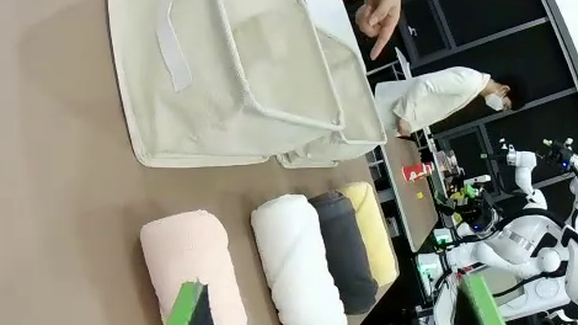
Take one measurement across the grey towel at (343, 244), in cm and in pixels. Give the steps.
True size ≈ 20.2 cm
Opposite edges: (327, 194), (364, 311)
Apparent size = √((364 - 327)² + (311 - 194)²) = 123 px
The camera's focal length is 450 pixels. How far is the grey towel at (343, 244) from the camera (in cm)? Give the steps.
Distance = focal length · true size / apparent size = 450 · 20.2 / 123 = 73.9 cm
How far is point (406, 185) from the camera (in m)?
2.265
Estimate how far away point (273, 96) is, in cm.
65.0
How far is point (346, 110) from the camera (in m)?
0.953
